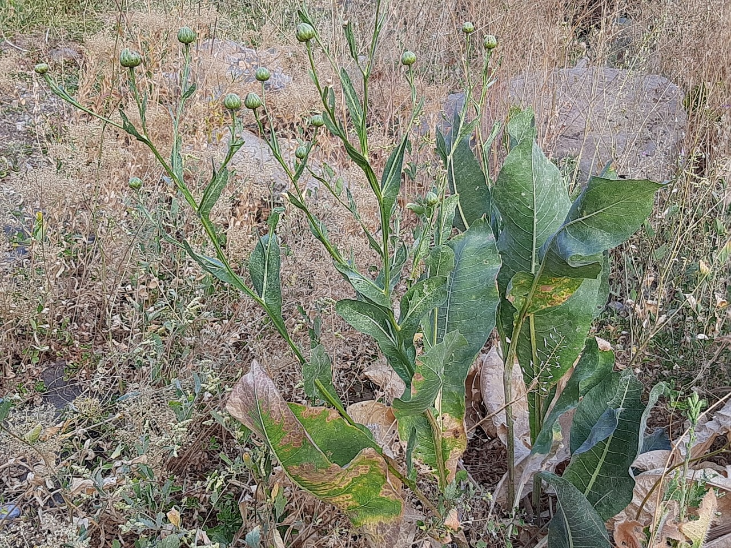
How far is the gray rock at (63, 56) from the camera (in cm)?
405.9
